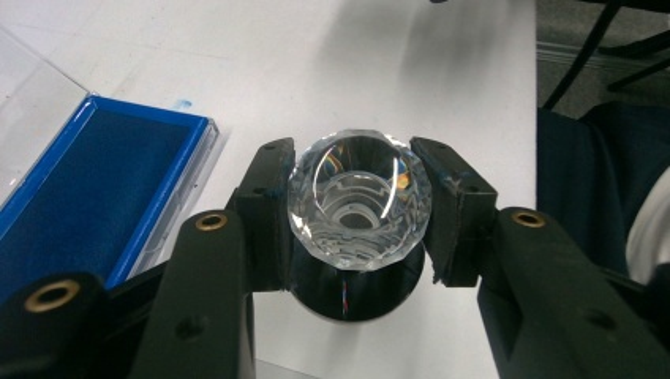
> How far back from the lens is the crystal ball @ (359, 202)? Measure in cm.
~9.6 cm
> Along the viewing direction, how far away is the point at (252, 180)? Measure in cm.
~8.5 cm
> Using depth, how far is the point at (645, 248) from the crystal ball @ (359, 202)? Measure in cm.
~23.4 cm
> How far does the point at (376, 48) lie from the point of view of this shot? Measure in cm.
~24.8 cm
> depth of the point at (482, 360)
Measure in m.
~0.156 m
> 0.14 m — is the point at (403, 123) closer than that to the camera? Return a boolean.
false
